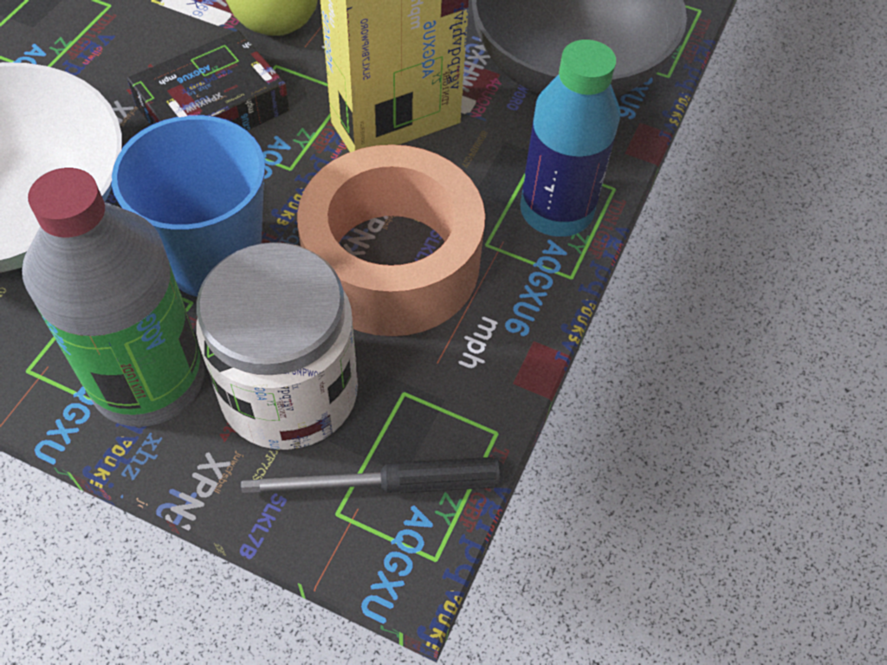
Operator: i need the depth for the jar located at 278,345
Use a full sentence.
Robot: The jar located at 278,345 appears at a camera distance of 18.2 in.
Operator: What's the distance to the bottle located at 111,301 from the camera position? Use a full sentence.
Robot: The depth of the bottle located at 111,301 is 17.6 in.
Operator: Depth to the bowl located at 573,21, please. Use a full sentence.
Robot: The distance between the lens and the bowl located at 573,21 is 28.8 in.
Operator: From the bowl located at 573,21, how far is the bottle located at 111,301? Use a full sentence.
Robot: The distance of the bowl located at 573,21 from the bottle located at 111,301 is about 17.5 in.
